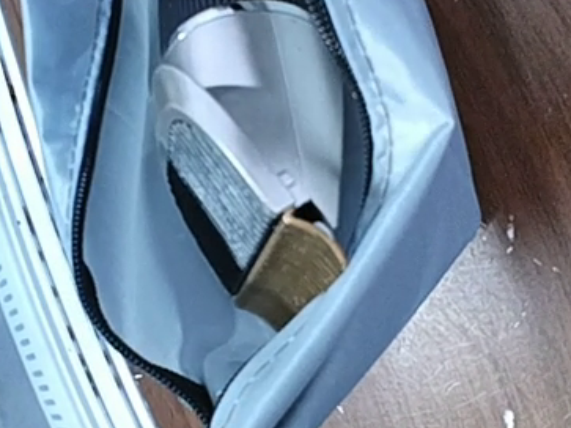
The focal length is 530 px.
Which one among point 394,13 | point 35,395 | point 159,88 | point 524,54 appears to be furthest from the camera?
point 35,395

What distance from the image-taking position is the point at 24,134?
0.941ft

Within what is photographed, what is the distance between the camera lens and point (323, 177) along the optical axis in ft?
0.267

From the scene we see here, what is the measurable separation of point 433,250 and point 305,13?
48 mm

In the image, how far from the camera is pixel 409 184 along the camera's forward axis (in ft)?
0.245

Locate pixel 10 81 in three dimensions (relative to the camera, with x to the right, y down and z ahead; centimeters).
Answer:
(-16.7, -8.1, 28.8)

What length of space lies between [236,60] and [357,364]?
0.054 m

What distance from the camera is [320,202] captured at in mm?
80

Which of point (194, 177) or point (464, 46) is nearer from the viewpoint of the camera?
point (194, 177)

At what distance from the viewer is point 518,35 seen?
0.132 meters

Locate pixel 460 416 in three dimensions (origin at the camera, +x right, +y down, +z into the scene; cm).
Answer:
(6.0, 6.7, 16.5)

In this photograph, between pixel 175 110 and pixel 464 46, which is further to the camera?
pixel 464 46

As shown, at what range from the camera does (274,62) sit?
0.089m

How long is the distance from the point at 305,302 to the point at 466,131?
8.7 centimetres

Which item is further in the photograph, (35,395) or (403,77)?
(35,395)

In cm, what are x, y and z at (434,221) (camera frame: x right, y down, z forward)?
(2.3, 0.1, 8.2)

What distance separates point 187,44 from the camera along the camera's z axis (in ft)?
0.310

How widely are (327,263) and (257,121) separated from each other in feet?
0.083

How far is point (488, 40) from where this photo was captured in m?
0.137

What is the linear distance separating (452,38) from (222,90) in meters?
0.087

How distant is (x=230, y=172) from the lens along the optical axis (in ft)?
0.275

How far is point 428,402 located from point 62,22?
160 millimetres

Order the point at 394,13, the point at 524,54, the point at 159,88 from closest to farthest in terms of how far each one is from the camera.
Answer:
the point at 394,13 < the point at 159,88 < the point at 524,54
